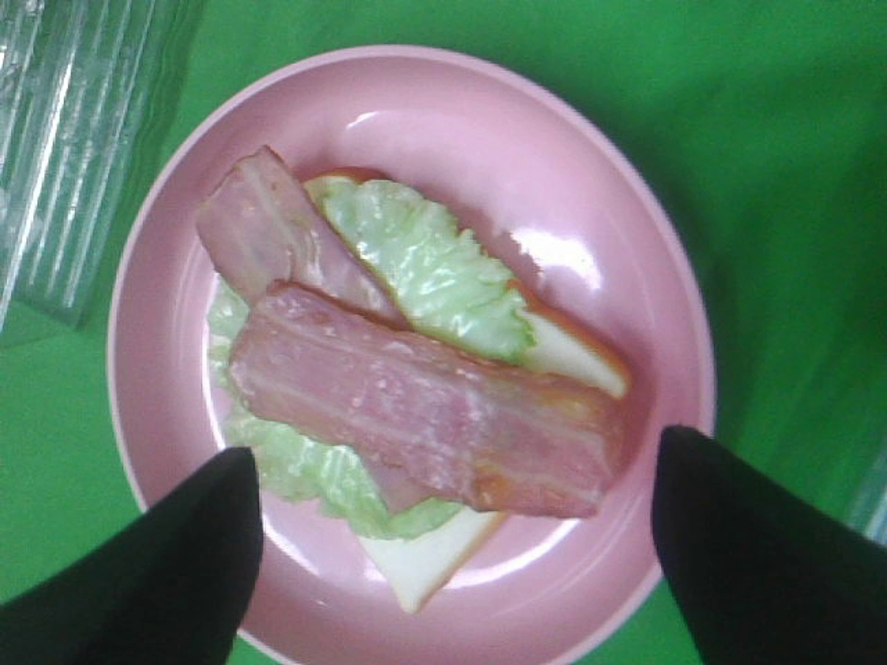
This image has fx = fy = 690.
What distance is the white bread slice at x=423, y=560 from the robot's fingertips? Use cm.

12.4cm.

